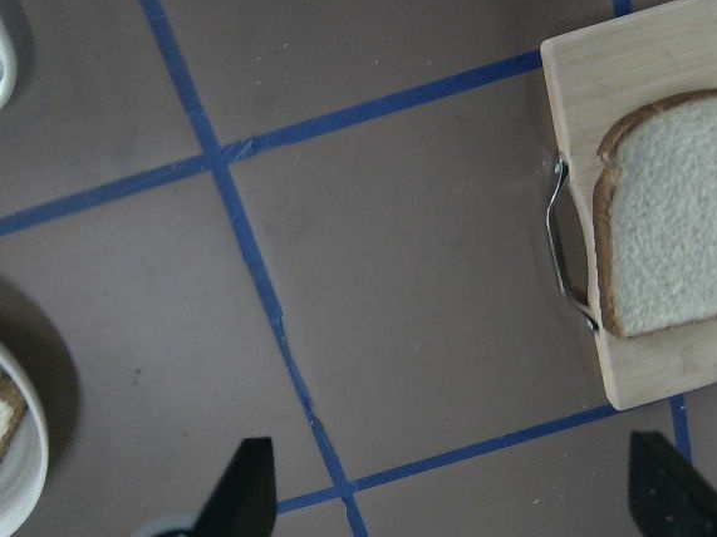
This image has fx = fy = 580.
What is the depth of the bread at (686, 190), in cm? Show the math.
True size ≈ 13.5 cm
Opposite edges: (679, 94), (697, 319)
Size in pixels = √((697 − 679)² + (319 − 94)²) = 226 px
Distance from the camera = focal length × true size ÷ size in pixels = 580 × 13.5 ÷ 226 = 34.6 cm
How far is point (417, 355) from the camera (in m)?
0.372
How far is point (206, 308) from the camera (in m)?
0.350
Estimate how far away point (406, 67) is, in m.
0.315
